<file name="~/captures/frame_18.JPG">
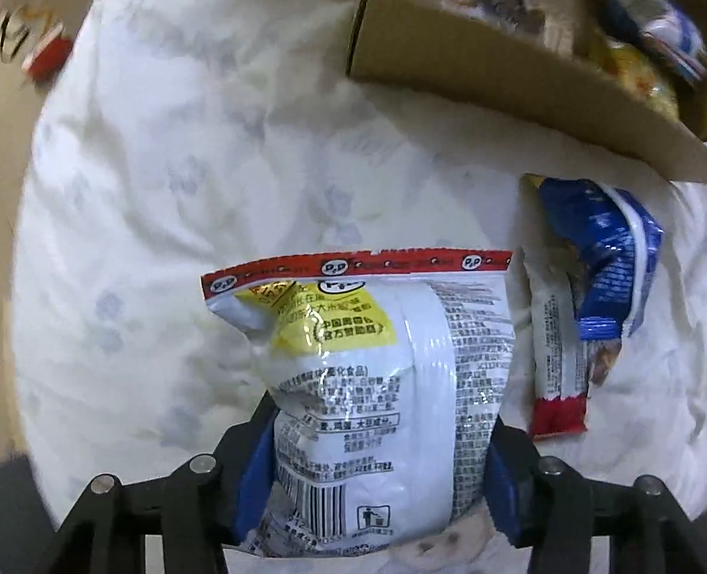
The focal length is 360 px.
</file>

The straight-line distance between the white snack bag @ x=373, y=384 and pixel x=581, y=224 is 4.9 inches.
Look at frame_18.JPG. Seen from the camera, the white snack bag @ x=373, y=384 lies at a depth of 3.2 inches.
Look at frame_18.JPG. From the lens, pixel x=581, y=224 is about 5.4 inches away.
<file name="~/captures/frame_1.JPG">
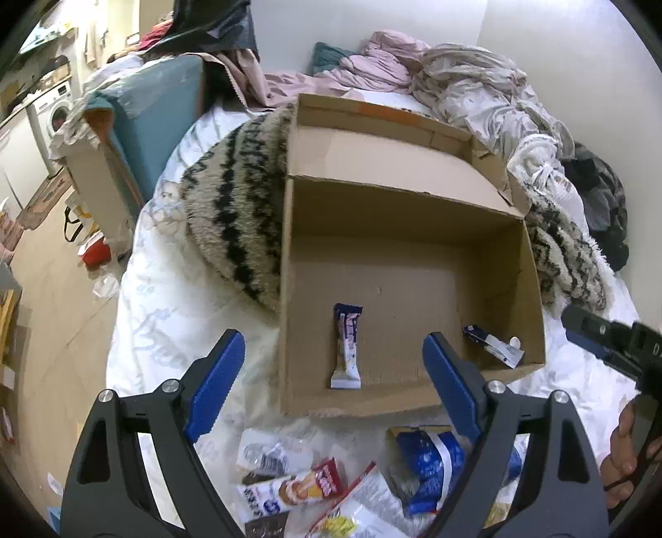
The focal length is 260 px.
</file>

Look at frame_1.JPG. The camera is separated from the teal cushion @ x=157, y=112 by 12.8 inches.
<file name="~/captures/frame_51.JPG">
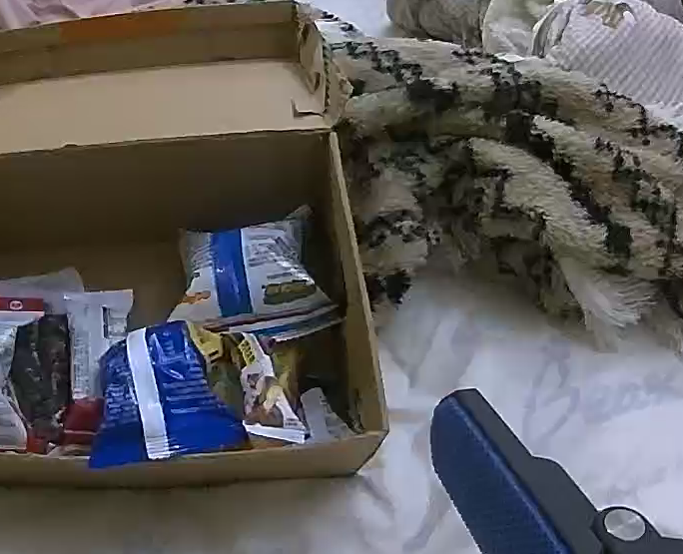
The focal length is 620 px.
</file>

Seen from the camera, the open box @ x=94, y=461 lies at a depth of 9.6 inches.
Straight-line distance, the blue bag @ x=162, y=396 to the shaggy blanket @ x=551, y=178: 11.3 inches.
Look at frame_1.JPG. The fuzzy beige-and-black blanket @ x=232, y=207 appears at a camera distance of 10.1 inches.
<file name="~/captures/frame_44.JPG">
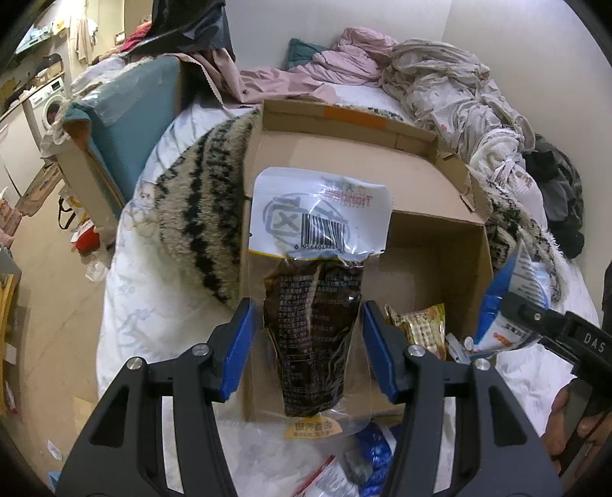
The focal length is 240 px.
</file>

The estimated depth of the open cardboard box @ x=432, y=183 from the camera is 10.8 inches.
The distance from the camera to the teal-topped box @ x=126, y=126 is 11.7 inches.
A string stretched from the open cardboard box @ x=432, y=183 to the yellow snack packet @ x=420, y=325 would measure 7.1 inches.
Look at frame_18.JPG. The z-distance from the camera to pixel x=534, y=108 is 6.5 inches.
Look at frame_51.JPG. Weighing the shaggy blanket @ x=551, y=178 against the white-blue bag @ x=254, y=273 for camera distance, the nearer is the white-blue bag.
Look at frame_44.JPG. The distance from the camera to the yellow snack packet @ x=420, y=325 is 9.4 inches.
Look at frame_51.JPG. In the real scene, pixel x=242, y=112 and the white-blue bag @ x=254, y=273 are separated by 4.2 inches, point to point.
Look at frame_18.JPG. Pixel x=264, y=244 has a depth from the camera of 6.6 inches.
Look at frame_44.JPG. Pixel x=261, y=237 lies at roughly 4.0 inches from the camera.
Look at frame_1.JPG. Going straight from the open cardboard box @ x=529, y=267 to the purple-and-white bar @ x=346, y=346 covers 9.3 inches.
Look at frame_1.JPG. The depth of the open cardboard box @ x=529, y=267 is 9.4 inches.
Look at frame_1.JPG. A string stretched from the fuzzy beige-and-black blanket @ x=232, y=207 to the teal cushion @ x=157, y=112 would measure 12.6 inches.
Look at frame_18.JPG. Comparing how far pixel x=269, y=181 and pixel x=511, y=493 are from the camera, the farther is pixel x=269, y=181.
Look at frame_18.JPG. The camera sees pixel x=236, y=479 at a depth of 2.8 inches.
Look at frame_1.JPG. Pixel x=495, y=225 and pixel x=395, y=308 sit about 6.5 inches from each other.
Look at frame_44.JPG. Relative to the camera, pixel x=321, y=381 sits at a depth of 4.0 inches.
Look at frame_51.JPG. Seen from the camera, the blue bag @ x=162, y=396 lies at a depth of 10.3 inches.
